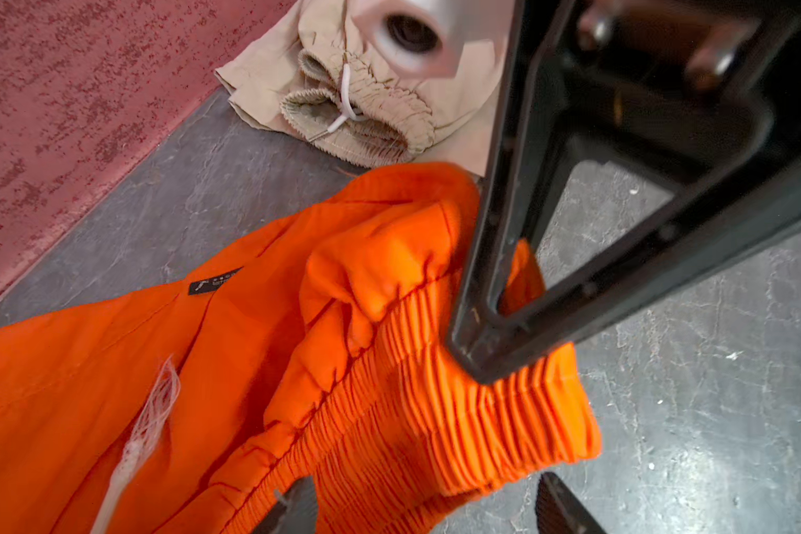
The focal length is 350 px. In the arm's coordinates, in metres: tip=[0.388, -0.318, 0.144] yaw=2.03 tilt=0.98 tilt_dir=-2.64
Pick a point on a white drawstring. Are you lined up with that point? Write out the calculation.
White drawstring: pixel (145, 435)
Spot straight below the gripper: (437, 501)
Error right in the image ≈ -0.167 m
Error up in the image ≈ 0.033 m
Image right, in the arm's axes = (cos(yaw), sin(yaw)) = (cos(2.03), sin(2.03)) = (-0.443, 0.896)
Image up, in the arm's axes = (-sin(yaw), cos(yaw)) = (-0.896, -0.443)
Move = error right × image right + error up × image up = -0.167 × (-0.443, 0.896) + 0.033 × (-0.896, -0.443) = (0.044, -0.164) m
Goal = tip + move = (0.388, -0.318) + (0.044, -0.164) = (0.432, -0.482) m
Length of the move = √(0.044² + (-0.164)²) = 0.170 m
Lined up (within 0.02 m)? 0.170 ≥ 0.02, so no
